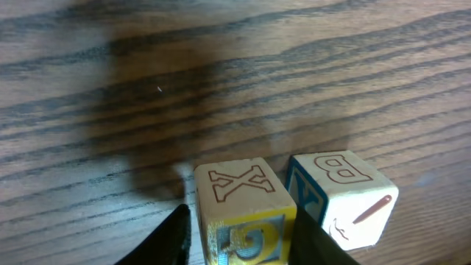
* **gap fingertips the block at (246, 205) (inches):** 0.8
